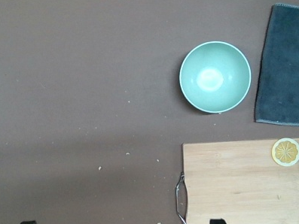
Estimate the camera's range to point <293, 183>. 594 mm
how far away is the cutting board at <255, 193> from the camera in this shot 595 mm
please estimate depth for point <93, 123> 601 mm
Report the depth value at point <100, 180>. 605 mm
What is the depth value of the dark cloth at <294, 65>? 591 mm
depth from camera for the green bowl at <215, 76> 588 mm
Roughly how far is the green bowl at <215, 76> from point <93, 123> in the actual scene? 265 mm
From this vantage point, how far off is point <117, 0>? 591 mm
